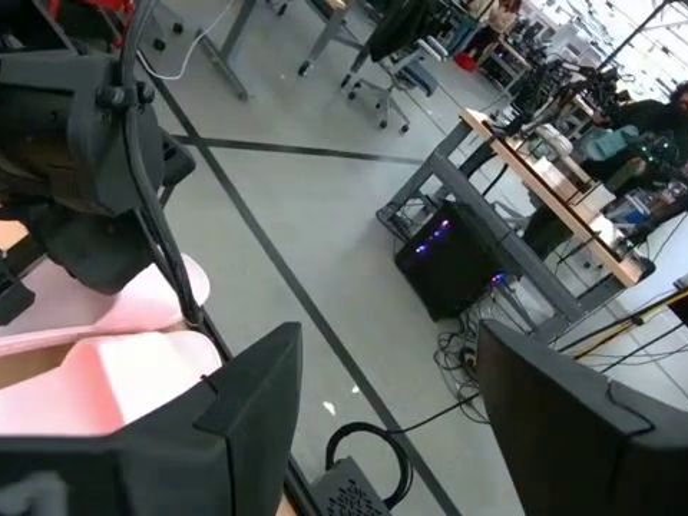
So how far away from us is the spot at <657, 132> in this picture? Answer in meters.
2.69 meters

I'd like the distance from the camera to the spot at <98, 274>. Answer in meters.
0.29 meters

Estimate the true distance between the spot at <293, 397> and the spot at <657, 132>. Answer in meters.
3.27 meters

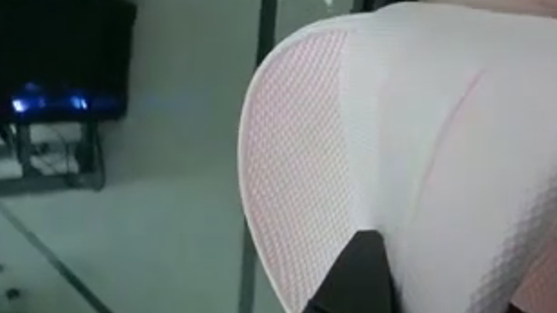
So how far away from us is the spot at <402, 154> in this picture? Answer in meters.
0.10 meters

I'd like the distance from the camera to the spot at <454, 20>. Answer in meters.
0.12 meters

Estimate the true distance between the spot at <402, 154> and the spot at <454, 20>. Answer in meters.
0.04 meters

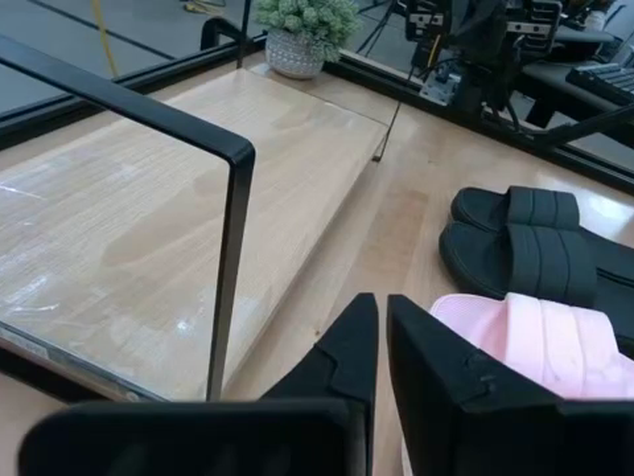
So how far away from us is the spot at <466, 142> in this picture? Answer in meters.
0.65 meters

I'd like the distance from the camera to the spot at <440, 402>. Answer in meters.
0.07 meters

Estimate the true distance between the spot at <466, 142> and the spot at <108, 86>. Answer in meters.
0.62 meters

